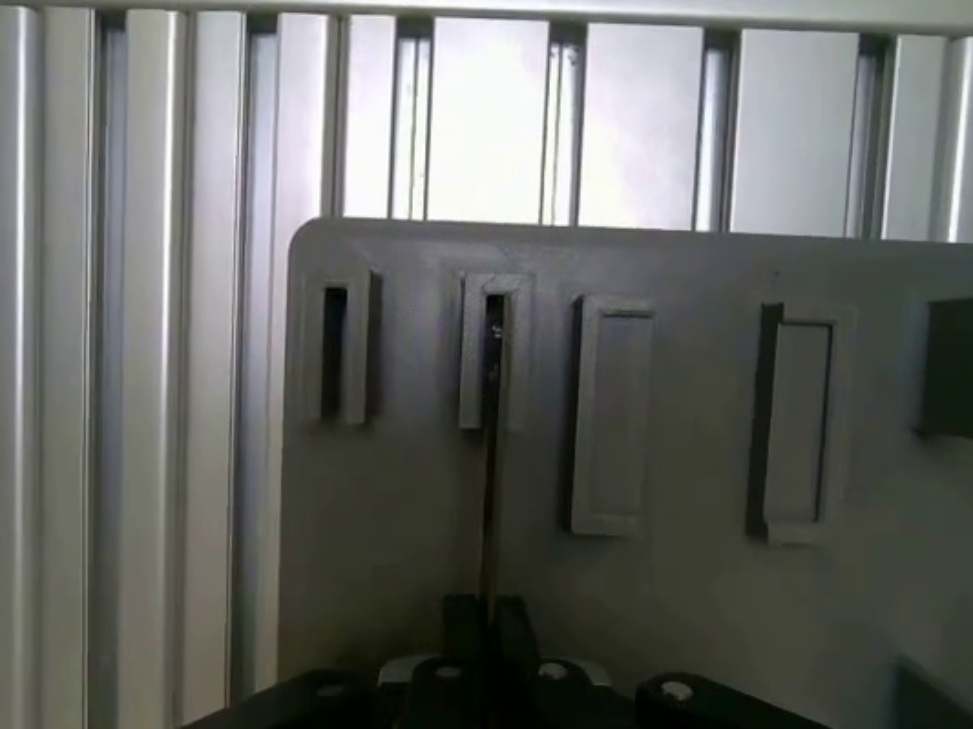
the narrow slotted block at <616, 348> est. width: 0.018 meters
the narrow slotted block at <616, 348> length: 0.057 meters
camera-to-narrow slotted block at <616, 348> distance: 0.173 meters
